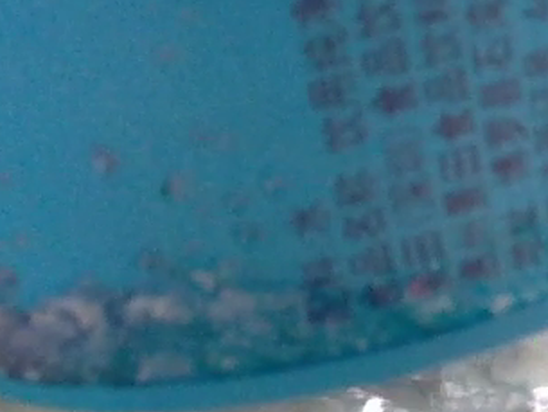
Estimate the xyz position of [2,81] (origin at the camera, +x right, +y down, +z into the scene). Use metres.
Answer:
(-0.018, -0.008, 0.050)

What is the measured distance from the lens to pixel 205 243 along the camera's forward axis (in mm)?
49

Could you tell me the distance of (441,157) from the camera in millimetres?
45

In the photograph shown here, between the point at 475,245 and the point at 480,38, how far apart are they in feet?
0.046

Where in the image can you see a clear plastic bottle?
(282, 92)

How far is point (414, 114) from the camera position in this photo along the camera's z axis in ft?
0.146

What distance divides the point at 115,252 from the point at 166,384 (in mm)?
11

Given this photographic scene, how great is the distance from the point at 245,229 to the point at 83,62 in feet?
0.048

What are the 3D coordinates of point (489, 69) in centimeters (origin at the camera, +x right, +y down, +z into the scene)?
(1.4, -0.9, 4.4)

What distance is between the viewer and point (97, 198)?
1.99 inches

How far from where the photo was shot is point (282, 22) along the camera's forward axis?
1.70 inches

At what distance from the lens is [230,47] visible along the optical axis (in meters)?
0.044

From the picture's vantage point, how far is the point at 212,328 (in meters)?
0.052

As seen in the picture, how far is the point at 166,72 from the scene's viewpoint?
0.046 metres
